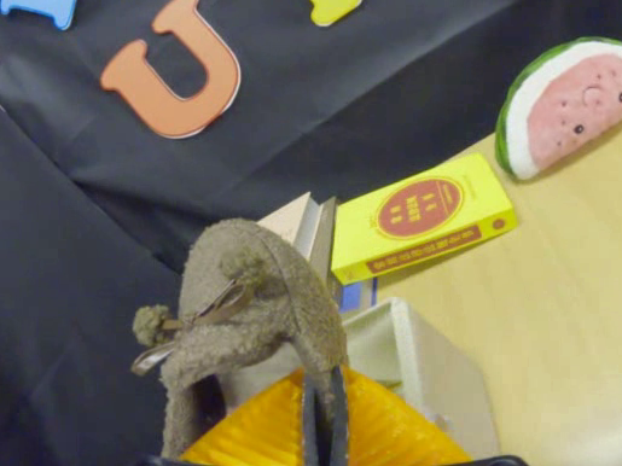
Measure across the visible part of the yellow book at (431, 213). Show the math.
Actual size ≈ 27.3 cm
Endpoints: (332, 249), (503, 187)
Size in the image = √((503 − 332)² + (249 − 187)²) = 182 px
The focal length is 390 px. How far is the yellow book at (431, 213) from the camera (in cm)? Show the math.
Distance from the camera = focal length × actual size ÷ size in the image = 390 × 27.3 ÷ 182 = 58.5 cm
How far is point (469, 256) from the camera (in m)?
0.521
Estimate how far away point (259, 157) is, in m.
0.894
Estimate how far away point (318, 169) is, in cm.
89.9
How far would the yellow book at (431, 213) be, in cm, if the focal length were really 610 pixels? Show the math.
Distance from the camera = focal length × actual size ÷ size in the image = 610 × 27.3 ÷ 182 = 91.5 cm
